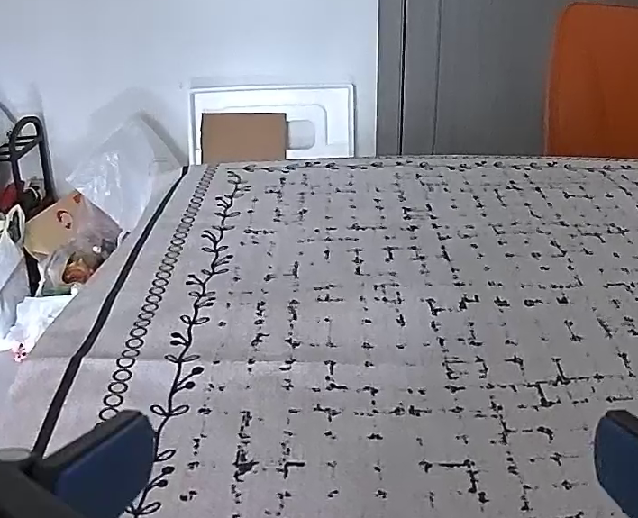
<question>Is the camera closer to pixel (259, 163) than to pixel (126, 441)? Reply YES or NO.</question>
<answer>NO</answer>
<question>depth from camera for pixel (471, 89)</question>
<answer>184 centimetres</answer>
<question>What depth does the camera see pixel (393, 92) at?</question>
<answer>185 centimetres</answer>
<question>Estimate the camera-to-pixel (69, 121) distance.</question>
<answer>190 centimetres</answer>
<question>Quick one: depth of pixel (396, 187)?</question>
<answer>62 centimetres</answer>
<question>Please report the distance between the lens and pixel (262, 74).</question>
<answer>184 centimetres</answer>
